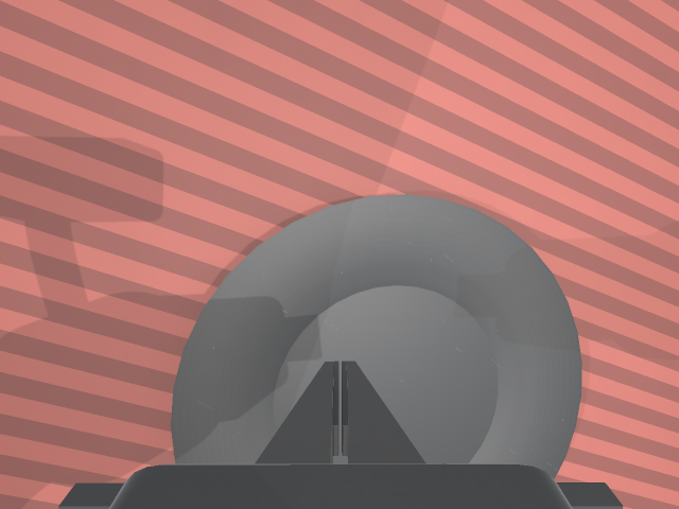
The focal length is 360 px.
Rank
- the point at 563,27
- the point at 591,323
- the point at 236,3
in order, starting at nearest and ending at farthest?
the point at 236,3 < the point at 563,27 < the point at 591,323

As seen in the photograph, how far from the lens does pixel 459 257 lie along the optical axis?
216mm

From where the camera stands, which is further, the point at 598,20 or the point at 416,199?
the point at 598,20

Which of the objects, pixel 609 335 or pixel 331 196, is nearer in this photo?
pixel 331 196

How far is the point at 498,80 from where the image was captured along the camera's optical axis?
21.9 centimetres

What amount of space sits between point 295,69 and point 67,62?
11.2cm

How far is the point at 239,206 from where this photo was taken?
0.659 feet

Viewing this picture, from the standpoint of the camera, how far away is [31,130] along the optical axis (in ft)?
0.59

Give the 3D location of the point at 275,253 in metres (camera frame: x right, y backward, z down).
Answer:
(-0.034, -0.194, 0.000)

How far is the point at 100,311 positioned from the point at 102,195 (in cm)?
6.1

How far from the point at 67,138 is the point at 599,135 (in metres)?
0.31

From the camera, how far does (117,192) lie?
0.19m

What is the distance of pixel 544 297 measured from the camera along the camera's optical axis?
22.7 centimetres

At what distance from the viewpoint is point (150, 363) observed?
0.20m

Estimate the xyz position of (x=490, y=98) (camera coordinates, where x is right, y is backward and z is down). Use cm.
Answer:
(9.1, -22.0, -9.4)

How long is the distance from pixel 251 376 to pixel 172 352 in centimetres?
4.6

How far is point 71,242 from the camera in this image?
0.617 ft
